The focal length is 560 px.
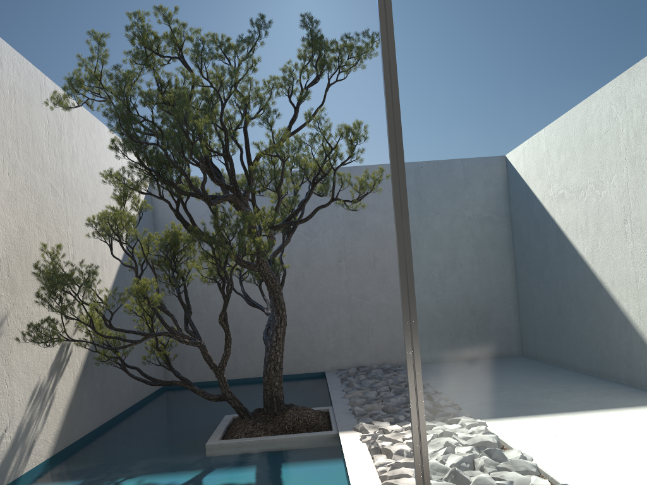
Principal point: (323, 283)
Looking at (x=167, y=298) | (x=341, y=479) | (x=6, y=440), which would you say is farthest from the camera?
(x=167, y=298)

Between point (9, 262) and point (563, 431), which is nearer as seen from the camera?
point (563, 431)

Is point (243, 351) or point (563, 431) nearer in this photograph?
point (563, 431)

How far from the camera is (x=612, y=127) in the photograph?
1740 millimetres

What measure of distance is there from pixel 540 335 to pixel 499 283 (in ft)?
0.67

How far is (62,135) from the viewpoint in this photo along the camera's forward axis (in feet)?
15.7

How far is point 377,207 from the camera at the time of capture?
7.61 meters

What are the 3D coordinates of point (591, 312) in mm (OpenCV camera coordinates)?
(826, 90, 1724)

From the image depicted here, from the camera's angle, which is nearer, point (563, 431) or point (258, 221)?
point (563, 431)

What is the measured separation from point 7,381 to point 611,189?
11.9 ft

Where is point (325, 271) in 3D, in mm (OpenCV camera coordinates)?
(21, -160, 7576)

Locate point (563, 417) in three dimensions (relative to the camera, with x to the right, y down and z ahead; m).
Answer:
(0.74, 0.41, 1.72)

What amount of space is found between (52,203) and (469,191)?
384 cm

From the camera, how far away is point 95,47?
155 inches

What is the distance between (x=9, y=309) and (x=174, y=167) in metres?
1.45

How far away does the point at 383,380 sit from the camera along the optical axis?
628 centimetres

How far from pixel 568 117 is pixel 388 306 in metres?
5.91

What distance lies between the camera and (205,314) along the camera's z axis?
7518mm

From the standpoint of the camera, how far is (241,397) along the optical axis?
6.33 metres

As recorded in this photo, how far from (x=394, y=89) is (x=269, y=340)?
312cm

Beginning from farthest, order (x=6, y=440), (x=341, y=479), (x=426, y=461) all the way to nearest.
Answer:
1. (x=6, y=440)
2. (x=341, y=479)
3. (x=426, y=461)

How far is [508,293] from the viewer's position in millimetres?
1719

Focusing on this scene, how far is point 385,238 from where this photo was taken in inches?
300
